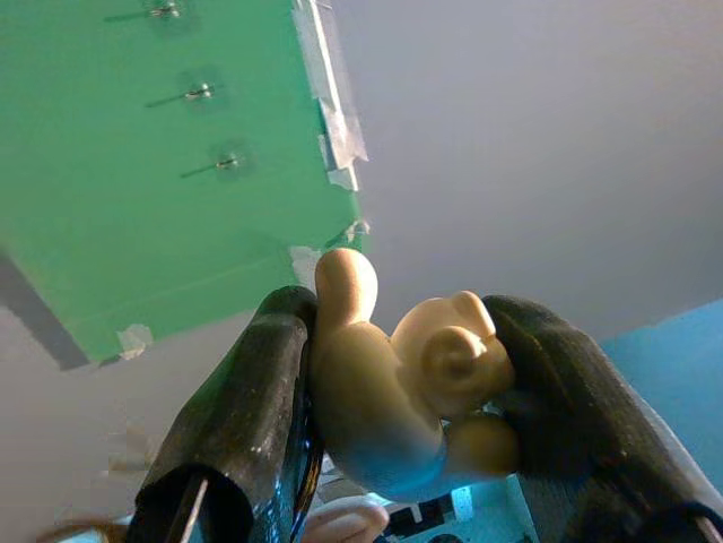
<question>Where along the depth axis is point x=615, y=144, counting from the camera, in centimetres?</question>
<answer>76 centimetres</answer>
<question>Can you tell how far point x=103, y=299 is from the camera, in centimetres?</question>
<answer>64 centimetres</answer>
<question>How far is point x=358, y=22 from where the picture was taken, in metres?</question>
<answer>0.55 metres</answer>
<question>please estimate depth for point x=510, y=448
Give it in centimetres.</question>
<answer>8 centimetres</answer>
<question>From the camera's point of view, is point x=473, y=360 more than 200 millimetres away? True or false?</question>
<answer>False</answer>
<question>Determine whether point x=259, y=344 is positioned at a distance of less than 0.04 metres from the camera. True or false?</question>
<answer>False</answer>
